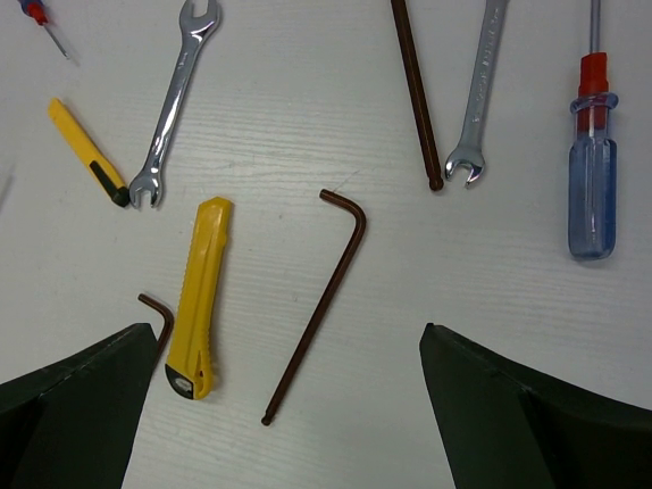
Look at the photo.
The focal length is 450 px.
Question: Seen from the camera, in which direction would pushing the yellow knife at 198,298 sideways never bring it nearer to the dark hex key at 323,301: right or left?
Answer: left

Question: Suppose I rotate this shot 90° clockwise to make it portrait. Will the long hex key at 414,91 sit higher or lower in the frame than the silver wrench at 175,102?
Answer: lower

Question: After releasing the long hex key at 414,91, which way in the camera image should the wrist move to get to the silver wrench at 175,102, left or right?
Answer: left

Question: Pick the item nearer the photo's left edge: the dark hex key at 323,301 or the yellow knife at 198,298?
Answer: the yellow knife

